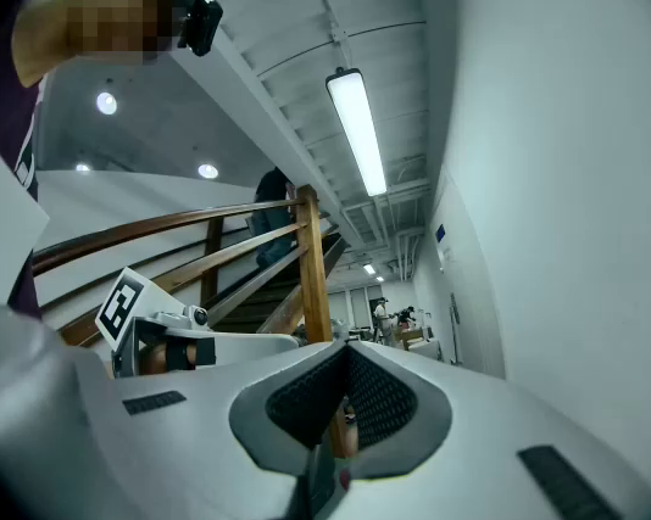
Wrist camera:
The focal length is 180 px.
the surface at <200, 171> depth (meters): 1.78
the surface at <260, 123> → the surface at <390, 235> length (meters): 2.69
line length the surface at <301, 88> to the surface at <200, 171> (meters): 1.52
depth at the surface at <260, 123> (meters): 1.01
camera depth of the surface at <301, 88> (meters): 0.98
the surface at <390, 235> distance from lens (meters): 3.11
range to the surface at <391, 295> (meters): 4.50
